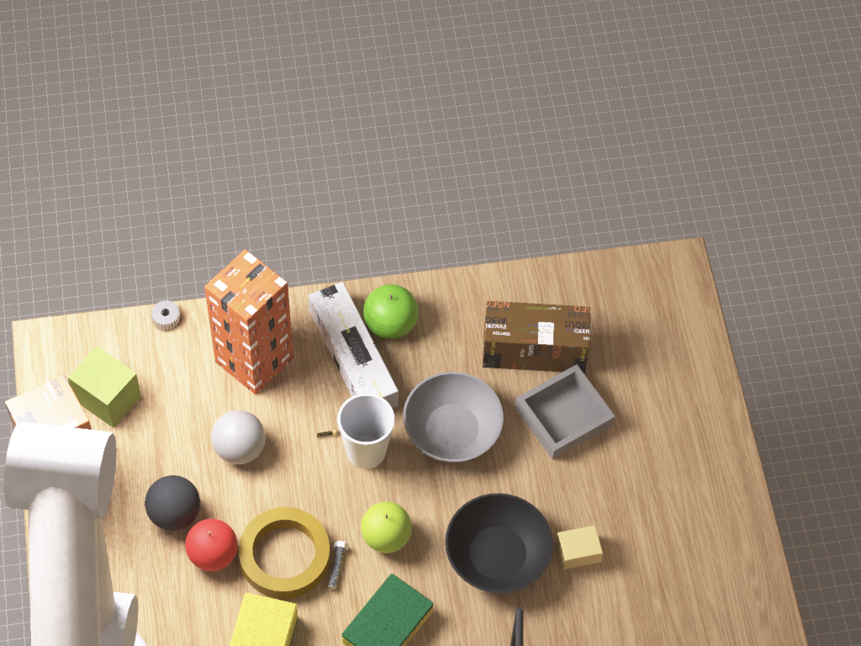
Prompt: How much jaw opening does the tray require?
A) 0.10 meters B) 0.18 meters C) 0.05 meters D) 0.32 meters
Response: A)

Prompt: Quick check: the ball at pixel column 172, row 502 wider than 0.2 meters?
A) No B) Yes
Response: A)

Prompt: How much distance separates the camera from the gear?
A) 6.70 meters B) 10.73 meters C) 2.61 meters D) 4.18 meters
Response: C)

